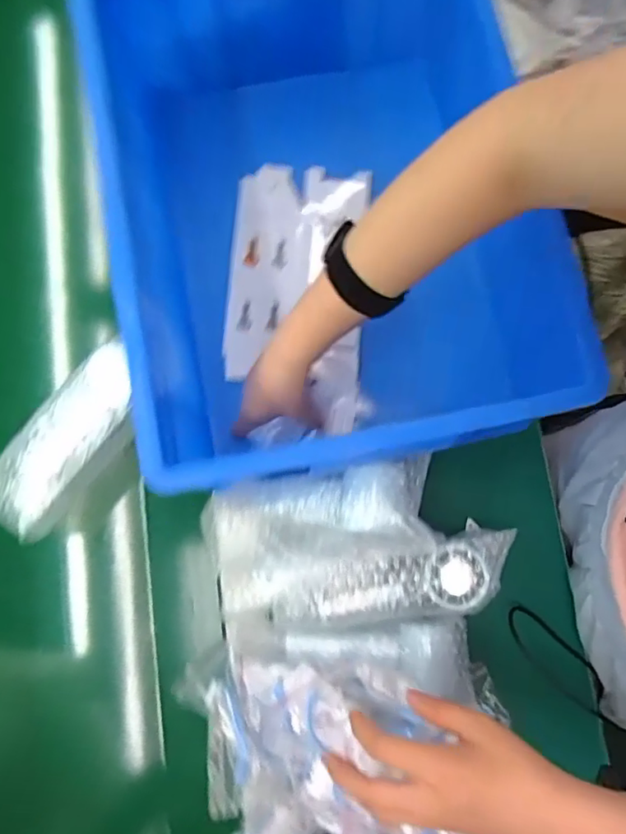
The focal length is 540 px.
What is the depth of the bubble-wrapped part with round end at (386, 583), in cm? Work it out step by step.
Edges: (223, 613), (508, 556)
Real span ≈ 24.5 cm
Span in pixels = √((508 - 223)² + (613 - 556)²) = 291 px
Depth = focal length · real span / span in pixels = 540 · 24.5 / 291 = 45.5 cm
